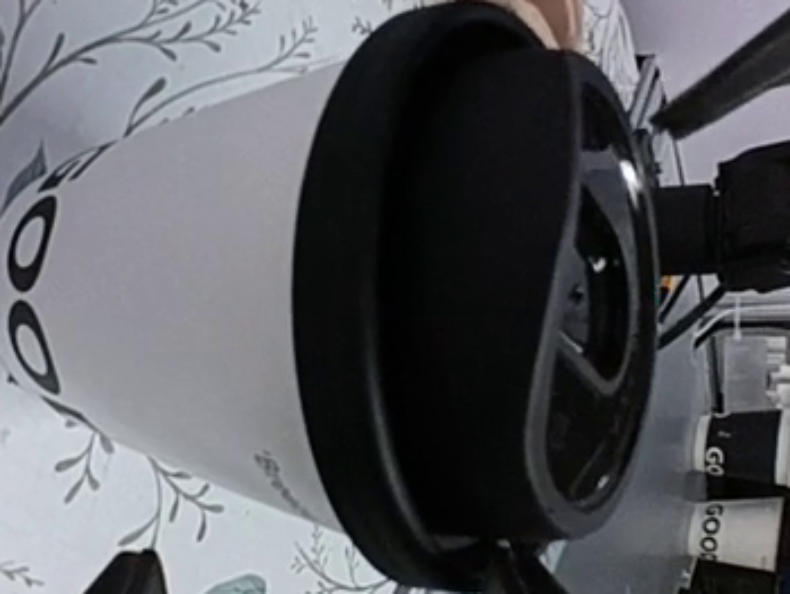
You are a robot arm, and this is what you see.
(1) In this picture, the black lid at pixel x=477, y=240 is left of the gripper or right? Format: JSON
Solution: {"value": "right"}
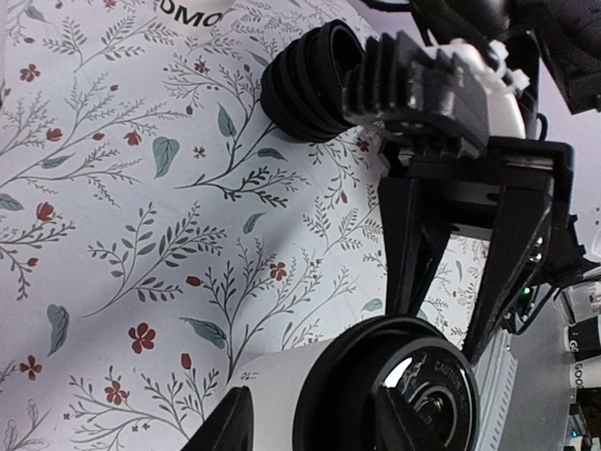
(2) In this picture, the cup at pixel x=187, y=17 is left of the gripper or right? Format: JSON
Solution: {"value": "left"}
